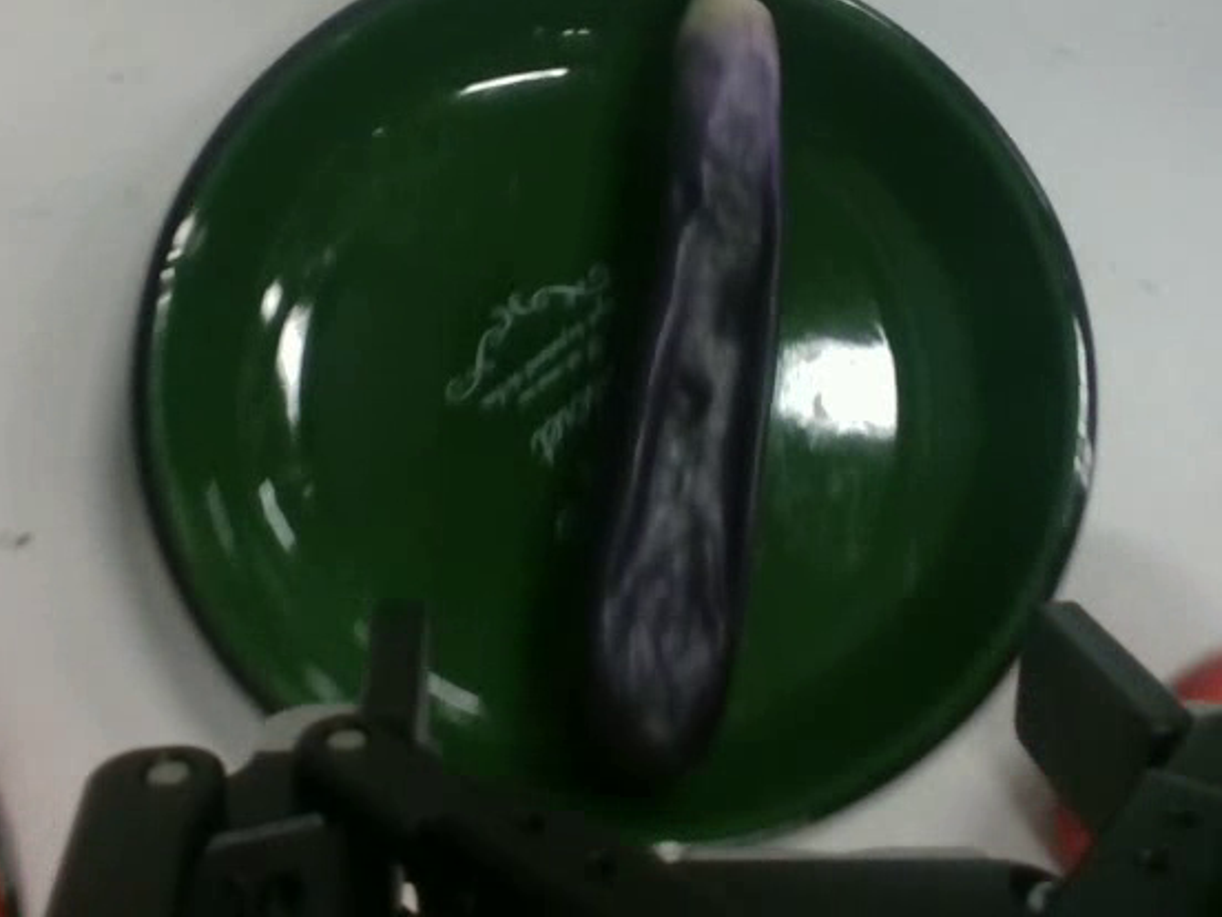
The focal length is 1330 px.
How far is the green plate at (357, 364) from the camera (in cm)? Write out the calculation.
Real size ~ 23.3 cm
Edge pixels: (168, 216), (1078, 525)
Size in the image = sqrt((1078 - 168)**2 + (525 - 216)**2) = 961 px
Distance = focal length * real size / size in the image = 1330 * 23.3 / 961 = 32.2 cm
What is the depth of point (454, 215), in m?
0.36
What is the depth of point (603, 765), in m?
0.30
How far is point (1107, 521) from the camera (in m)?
0.35
